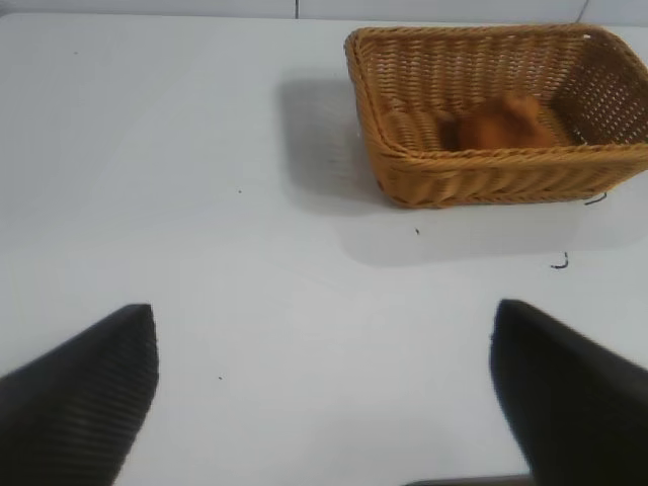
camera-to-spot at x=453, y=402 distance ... 0.37 meters
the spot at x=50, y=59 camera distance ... 0.58 meters
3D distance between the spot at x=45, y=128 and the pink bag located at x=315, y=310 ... Not in view
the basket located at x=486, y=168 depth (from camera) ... 0.40 meters
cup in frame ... N
